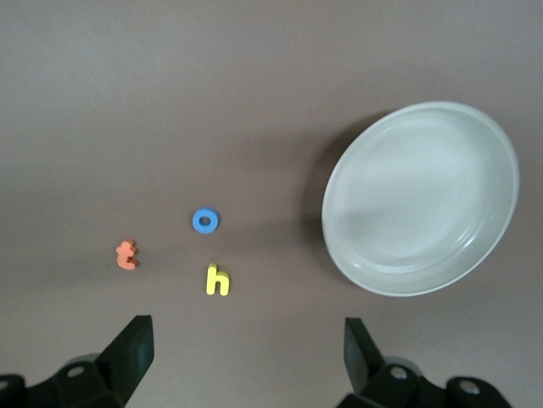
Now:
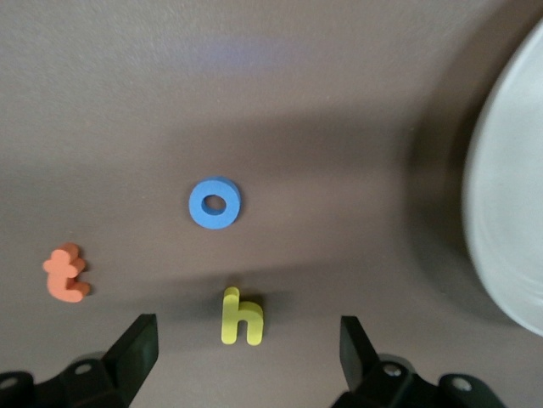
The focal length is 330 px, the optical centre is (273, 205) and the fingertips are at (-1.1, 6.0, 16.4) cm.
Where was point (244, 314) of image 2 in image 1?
[219, 277]
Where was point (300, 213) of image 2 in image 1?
[248, 225]
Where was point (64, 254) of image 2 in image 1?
[127, 244]
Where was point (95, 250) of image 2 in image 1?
[142, 241]
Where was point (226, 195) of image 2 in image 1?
[211, 217]
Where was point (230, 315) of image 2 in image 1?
[211, 278]
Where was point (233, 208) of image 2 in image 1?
[214, 224]
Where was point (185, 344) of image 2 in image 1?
[187, 294]
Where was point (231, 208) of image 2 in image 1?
[213, 223]
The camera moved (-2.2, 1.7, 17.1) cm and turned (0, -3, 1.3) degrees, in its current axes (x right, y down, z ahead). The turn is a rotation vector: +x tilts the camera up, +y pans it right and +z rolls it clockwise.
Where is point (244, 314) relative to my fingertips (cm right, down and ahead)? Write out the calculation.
Match in image 1: (219, 277)
Lens distortion: small
Corrected for the turn = (219, 277) rotated by (0, 3, -1.3) degrees = (238, 277)
Parallax in y = 277 - 314 = -37 px
Pixels from centre = 277 - 205 = 72 px
Depth = (focal length * move down - pixels from centre * move ahead) / parallax = (330 * 1.7 - 72 * 17.1) / (-37) = (561 - 1231.2) / (-37) = -670.2 / (-37) = 18.1 cm
Right of the camera = (x - centre x) * depth / focal length = (244 - 273) * 18.1 / 330 = -1.6 cm
Down from the camera = (y - centre y) * depth / focal length = (314 - 205) * 18.1 / 330 = 6.0 cm
From the fingertips = (right, down, depth) - fingertips = (-1.6, 6.0, 18.1) - (-1.1, 6.0, 16.4) = (-0.5, 0.0, 1.7) cm
Would closing now pinch that exact spot? no
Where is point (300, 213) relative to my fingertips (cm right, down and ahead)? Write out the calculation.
Match in image 1: (248, 225)
Lens distortion: small
Corrected for the turn = (248, 225) rotated by (0, 3, -1.3) degrees = (266, 225)
Parallax in x = 266 - 300 = -34 px
Pixels from centre = 266 - 273 = -7 px
Depth = (focal length * move right - pixels from centre * move ahead) / parallax = (330 * (-2.2) - (-7) * 17.1) / (-34) = (-726 - (-119.7)) / (-34) = -606.3 / (-34) = 17.8 cm
Right of the camera = (x - centre x) * depth / focal length = (300 - 273) * 17.8 / 330 = 1.5 cm
Down from the camera = (y - centre y) * depth / focal length = (213 - 205) * 17.8 / 330 = 0.4 cm
From the fingertips = (right, down, depth) - fingertips = (1.5, 0.4, 17.8) - (-1.1, 6.0, 16.4) = (2.6, -5.6, 1.4) cm
Would closing now pinch that exact spot? no
